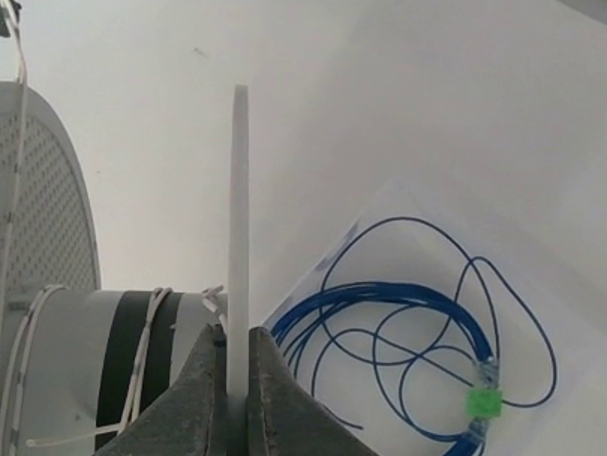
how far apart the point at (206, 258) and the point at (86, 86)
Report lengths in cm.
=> 15.6
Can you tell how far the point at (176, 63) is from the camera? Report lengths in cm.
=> 46.2
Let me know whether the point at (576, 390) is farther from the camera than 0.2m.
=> Yes.
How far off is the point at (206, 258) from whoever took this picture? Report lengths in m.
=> 0.413
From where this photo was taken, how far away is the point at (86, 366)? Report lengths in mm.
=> 156
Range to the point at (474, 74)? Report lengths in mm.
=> 467
